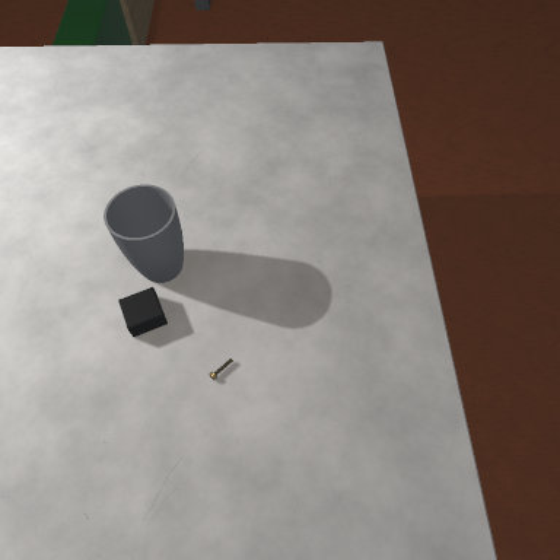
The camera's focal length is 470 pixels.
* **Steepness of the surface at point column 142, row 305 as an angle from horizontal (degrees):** 0 degrees
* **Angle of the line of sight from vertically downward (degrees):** 30 degrees
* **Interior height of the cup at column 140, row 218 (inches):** 3.4 inches
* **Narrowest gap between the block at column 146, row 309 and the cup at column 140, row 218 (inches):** 0.4 inches
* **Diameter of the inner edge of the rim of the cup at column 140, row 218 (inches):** 2.3 inches
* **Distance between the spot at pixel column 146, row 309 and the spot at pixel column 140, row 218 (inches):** 3.6 inches
